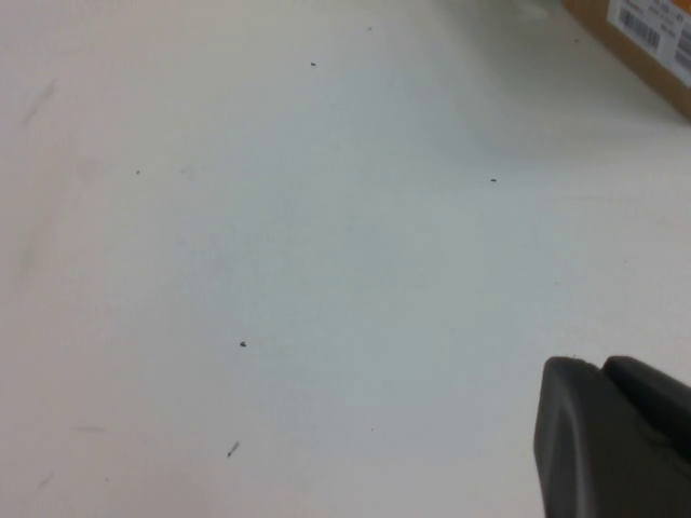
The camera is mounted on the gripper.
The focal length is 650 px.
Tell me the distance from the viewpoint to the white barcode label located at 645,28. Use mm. 419 mm.
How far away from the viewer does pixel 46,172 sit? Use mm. 401 mm.
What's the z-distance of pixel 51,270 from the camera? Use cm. 33.9 cm.
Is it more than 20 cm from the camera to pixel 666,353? Yes.
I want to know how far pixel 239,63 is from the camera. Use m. 0.488 m.
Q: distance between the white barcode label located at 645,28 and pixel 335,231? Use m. 0.248 m.
